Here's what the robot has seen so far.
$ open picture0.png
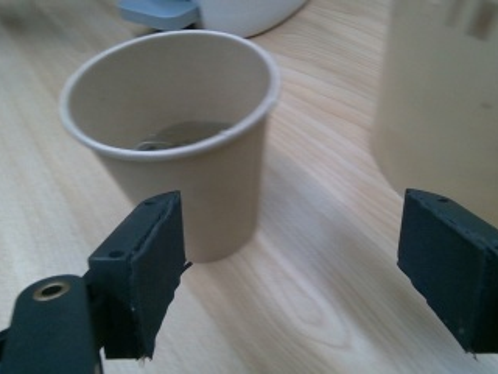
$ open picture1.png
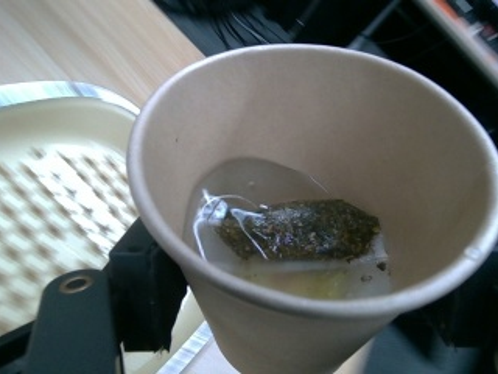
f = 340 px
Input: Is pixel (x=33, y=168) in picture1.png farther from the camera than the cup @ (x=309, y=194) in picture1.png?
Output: yep
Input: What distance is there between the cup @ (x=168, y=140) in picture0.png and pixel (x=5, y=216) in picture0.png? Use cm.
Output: My estimate is 10.7 cm.
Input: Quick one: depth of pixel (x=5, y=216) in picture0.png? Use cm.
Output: Roughly 18.9 cm.
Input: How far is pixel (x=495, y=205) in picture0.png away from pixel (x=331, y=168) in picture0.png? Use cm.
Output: Looks like 8.3 cm.
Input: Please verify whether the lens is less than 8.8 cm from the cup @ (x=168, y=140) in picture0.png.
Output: nope
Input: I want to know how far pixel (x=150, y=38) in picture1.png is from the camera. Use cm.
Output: The camera is 43.3 cm from pixel (x=150, y=38) in picture1.png.
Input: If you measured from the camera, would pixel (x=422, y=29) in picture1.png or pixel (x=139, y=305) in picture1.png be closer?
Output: Pretty sure it's pixel (x=139, y=305) in picture1.png.
